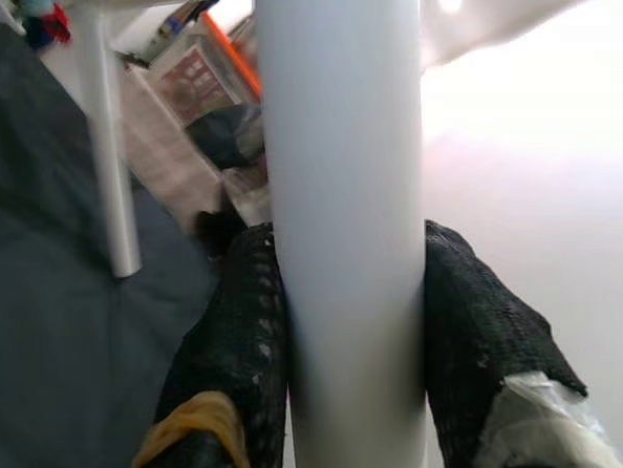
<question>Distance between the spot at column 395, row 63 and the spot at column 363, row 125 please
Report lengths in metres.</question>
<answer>0.011 m</answer>
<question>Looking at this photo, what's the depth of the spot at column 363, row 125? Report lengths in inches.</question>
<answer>2.6 in</answer>
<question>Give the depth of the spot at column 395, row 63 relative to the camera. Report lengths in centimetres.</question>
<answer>6.5 cm</answer>
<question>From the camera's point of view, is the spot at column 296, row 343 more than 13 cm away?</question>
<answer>nope</answer>
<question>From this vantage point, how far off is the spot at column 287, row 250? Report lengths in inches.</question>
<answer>2.8 in</answer>
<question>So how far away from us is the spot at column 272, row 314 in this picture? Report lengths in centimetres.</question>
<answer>6.6 cm</answer>
